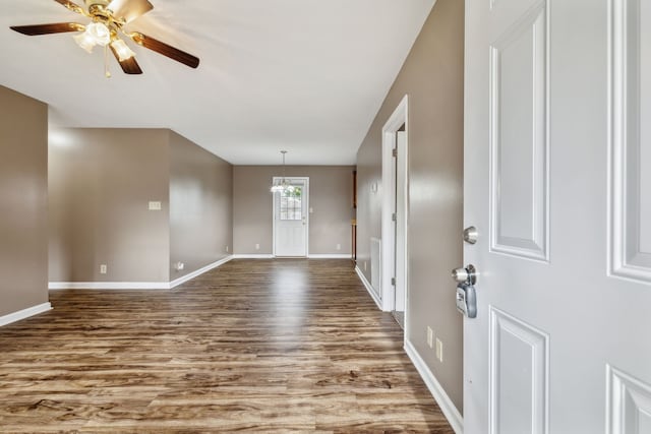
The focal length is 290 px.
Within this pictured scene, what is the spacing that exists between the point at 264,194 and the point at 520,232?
7.28 meters

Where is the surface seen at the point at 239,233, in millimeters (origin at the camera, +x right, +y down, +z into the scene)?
(-2245, 425, 7625)

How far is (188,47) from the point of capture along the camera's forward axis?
2.23 m

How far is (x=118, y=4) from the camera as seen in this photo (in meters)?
1.61

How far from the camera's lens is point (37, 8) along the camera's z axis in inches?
72.1

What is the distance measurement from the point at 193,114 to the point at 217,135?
1039mm

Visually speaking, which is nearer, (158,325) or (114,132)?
(158,325)

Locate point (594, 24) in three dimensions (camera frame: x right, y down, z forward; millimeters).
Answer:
(474, -339, 515)

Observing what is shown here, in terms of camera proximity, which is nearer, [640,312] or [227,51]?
[640,312]

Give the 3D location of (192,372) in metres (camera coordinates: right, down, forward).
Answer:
(-0.93, 1.09, 2.04)

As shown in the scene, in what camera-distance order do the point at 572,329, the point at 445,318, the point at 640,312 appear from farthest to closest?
the point at 445,318 > the point at 572,329 > the point at 640,312

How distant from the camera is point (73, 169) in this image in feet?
14.2

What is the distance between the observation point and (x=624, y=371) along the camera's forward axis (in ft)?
1.53

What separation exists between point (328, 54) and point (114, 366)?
2.86 meters

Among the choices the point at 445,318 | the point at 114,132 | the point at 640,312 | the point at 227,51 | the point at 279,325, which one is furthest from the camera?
the point at 114,132

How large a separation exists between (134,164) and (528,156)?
4.99 metres

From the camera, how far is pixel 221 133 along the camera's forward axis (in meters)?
4.64

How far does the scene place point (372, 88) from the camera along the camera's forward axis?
2951 mm

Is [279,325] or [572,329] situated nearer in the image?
[572,329]

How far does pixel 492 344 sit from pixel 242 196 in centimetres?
738

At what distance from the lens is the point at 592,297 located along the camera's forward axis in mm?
513

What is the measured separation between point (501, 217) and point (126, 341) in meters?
3.05

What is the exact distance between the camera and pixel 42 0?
176cm
